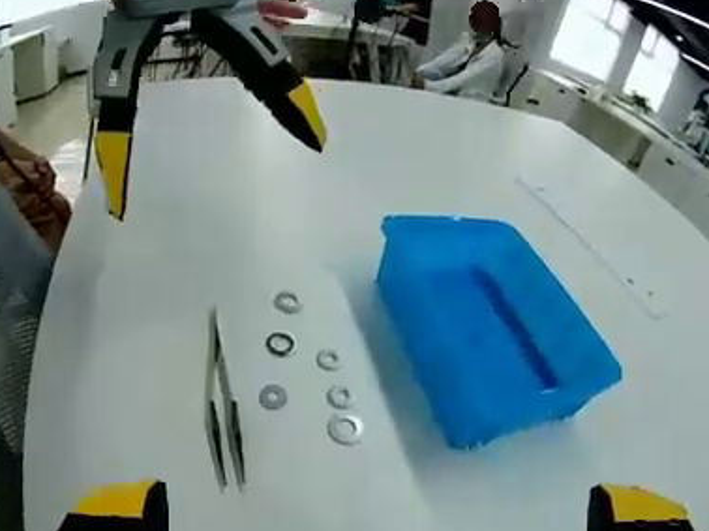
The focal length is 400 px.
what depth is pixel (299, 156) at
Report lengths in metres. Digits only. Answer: 0.464
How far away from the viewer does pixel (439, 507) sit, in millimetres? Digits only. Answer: 176
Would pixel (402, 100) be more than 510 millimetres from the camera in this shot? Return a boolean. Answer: True
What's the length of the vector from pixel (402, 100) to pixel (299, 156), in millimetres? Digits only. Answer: 422
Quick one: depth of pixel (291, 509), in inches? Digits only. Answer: 6.5
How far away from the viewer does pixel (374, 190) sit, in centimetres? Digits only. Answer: 42.9
